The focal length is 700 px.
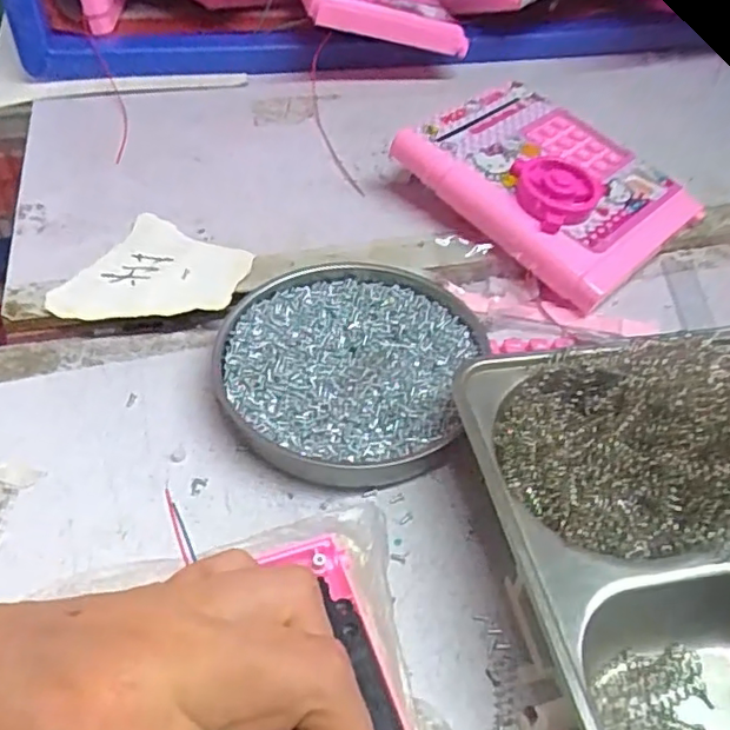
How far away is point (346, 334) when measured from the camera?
1.243ft

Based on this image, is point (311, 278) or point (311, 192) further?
point (311, 192)

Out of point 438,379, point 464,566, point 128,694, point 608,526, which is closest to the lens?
point 128,694

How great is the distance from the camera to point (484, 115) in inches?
18.32

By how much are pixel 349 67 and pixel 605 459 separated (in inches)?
17.34

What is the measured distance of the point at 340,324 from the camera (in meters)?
0.38

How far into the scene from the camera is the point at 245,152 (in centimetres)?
50.0

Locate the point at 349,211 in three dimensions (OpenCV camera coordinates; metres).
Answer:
(-0.010, -0.101, 0.460)

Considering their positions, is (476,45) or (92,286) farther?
(476,45)

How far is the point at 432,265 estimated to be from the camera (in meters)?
0.42

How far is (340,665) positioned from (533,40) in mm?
623

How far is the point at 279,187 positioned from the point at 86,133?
0.529 feet

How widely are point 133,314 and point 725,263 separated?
36.9 centimetres

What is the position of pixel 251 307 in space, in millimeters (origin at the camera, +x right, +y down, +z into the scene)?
(-61, -31, 375)

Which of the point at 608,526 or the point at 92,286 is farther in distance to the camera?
the point at 92,286

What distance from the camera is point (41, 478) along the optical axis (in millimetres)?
319

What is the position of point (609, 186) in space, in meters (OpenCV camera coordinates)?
(0.152, -0.111, 0.435)

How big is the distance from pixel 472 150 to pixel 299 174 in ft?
0.41

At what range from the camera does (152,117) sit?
543 mm

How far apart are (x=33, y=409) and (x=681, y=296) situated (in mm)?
378

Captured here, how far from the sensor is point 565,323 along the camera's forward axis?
404 mm

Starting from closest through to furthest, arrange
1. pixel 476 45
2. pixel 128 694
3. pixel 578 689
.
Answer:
pixel 128 694 → pixel 578 689 → pixel 476 45

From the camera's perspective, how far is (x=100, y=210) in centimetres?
44.1
